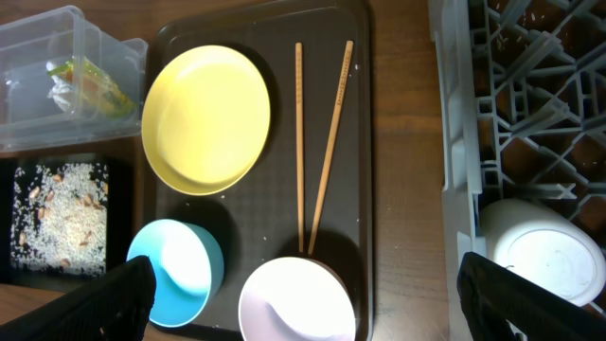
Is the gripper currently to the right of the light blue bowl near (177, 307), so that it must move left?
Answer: yes
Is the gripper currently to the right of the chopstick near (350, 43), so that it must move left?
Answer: no
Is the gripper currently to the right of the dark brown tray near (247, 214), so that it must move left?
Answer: yes
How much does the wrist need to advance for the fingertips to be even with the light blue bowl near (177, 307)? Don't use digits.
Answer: nineteen centimetres
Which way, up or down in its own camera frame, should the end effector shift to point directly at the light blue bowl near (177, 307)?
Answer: down
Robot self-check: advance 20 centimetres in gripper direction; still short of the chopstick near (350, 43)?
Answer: yes
